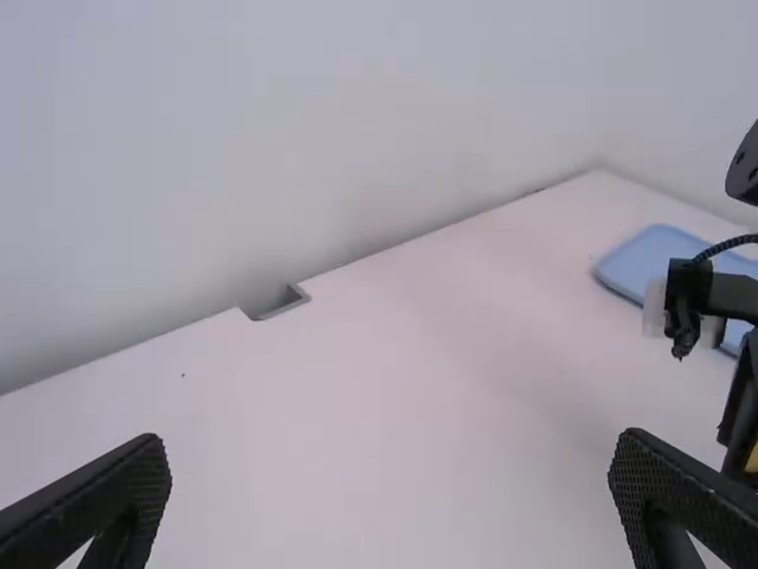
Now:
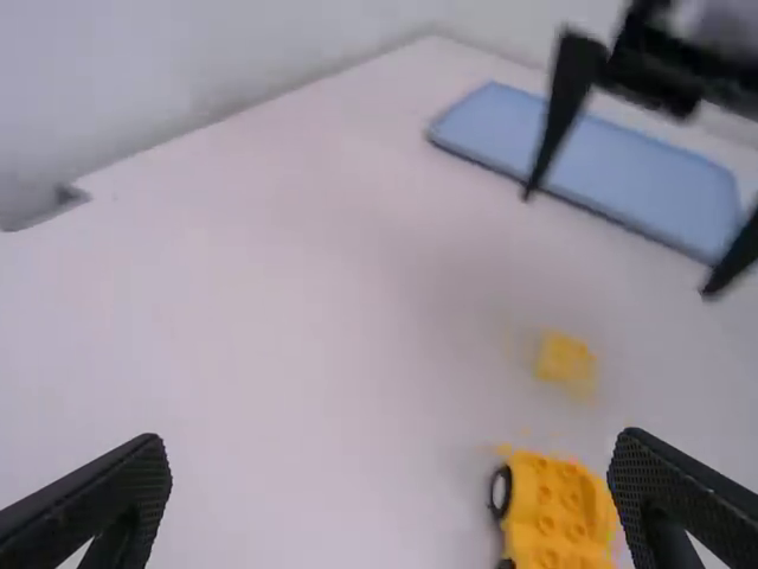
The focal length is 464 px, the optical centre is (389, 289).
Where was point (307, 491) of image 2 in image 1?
out of view
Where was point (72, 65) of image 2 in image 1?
[320, 197]
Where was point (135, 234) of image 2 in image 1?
[342, 336]
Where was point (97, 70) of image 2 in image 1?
[335, 200]
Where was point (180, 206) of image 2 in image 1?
[377, 317]
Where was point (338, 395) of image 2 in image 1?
[504, 526]
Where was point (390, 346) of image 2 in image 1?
[553, 488]
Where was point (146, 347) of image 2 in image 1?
[347, 442]
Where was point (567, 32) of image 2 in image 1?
moved
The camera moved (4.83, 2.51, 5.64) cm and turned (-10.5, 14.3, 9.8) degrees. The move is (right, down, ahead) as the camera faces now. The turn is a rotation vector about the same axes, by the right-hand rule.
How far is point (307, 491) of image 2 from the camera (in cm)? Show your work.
Same point in image 1: out of view, so can't triangulate
Depth by eye ≈ 24.1 cm
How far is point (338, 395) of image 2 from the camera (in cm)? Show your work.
Same point in image 1: (504, 526)
Lens distortion: small
Corrected for the turn = (504, 526) rotated by (10.5, -14.3, -9.8) degrees = (410, 410)
Parallax in x = 410 - 338 = 72 px
Pixels from centre = 410 - 389 = 21 px
Depth = (focal length × move right - pixels from centre × move ahead) / parallax = (464 × 4.83 - 21 × 5.64) / 72 = (2241.12 - 118.44) / 72 = 2122.68 / 72 = 29.5 cm
